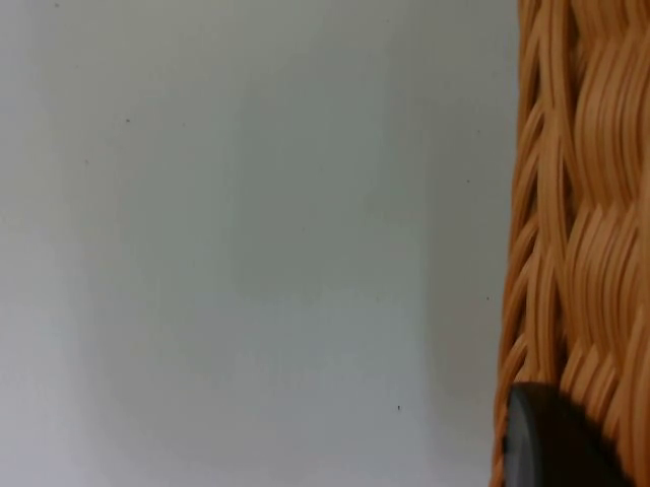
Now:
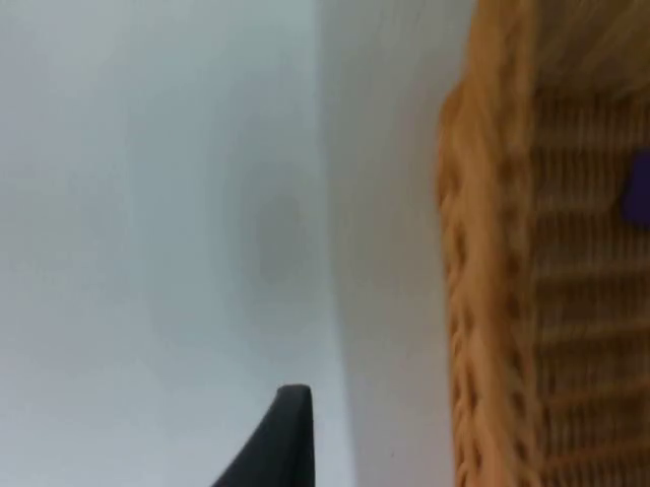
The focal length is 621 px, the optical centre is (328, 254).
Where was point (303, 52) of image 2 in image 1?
out of view
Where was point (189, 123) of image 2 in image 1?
out of view
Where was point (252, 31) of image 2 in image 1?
out of view
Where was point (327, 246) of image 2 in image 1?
out of view
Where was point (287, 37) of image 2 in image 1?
out of view
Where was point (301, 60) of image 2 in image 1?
out of view
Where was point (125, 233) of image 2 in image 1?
out of view
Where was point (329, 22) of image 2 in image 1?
out of view
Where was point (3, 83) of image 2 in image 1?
out of view
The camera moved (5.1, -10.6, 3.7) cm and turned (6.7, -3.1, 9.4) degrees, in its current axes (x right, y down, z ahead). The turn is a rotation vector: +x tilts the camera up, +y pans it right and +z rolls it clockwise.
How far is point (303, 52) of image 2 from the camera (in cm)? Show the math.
Match in image 1: out of view, so can't triangulate
Depth by eye: about 24.3 cm
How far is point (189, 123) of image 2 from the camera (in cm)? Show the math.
Match in image 1: out of view, so can't triangulate
Depth by eye: about 22.7 cm
